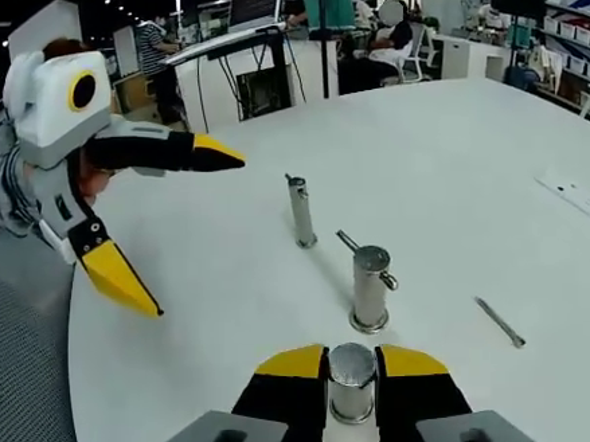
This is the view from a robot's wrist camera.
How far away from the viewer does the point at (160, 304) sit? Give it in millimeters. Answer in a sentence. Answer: It's 217 millimeters away.
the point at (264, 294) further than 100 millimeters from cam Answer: yes
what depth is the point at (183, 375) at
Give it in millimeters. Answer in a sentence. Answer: I'd say 166 millimeters.
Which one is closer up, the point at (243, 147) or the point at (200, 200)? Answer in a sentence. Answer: The point at (200, 200) is in front.
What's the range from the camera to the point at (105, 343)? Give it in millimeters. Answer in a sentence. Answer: It's about 188 millimeters away.
